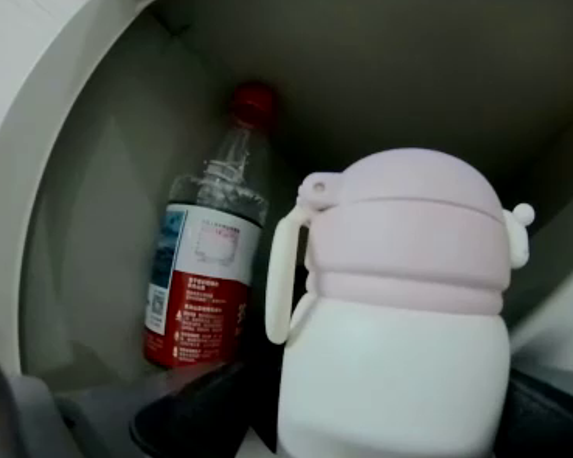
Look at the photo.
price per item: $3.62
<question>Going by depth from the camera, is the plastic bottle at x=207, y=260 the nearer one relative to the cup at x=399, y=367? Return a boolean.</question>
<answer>false</answer>
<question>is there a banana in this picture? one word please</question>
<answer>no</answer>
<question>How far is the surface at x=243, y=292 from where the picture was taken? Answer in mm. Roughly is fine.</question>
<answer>142 mm</answer>
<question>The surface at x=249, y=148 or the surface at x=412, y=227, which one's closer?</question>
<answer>the surface at x=412, y=227</answer>
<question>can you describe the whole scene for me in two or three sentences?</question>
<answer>a white bottle or cup with a pale pink lid and a handle is in the foreground, at the opening of a grey compartment. behind it to the left, a clear bottle with a red cap and a red and white label leans against the inside wall. dark gripper parts show along the bottom edge.</answer>
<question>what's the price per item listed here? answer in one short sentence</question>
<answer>the price per item is $3.62.</answer>
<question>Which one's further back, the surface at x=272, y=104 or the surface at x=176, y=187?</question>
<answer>the surface at x=272, y=104</answer>
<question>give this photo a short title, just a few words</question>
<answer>two drink containers in a bin</answer>
